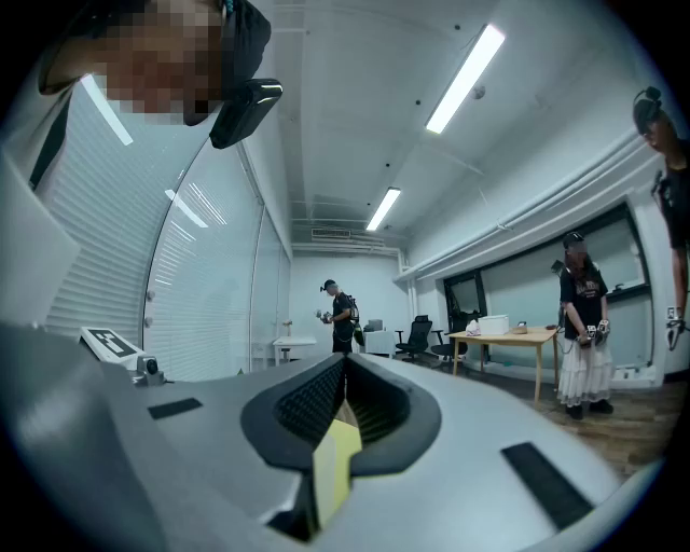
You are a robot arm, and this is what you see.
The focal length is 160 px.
Depth estimate for pixel (239, 203), please. Reply in plain English.
Answer:
Looks like 1.09m.
Depth-wise, pixel (479, 306) or pixel (355, 266): which comes first? Reply in plain English.
Answer:
It's pixel (479, 306).
depth of pixel (436, 311)
Reply in plain English.
Answer:
2.98m or so.
Pixel (384, 336) — depth? Reply in plain English.
Answer:
Close to 2.98m.
Straight-line distance, pixel (450, 148) to pixel (436, 311)? Reply in plain English.
Answer:
roughly 2.82m
I'm wondering how far pixel (384, 336) is from pixel (322, 165). Reply in plain English.
Answer:
Roughly 3.17m in a straight line.
What distance separates pixel (450, 148) from the camera? Reply in plain English.
Answer:
About 1.70m.
What is the distance between the camera and pixel (322, 165)? Reply in plain English.
Answer:
2.20m from the camera.
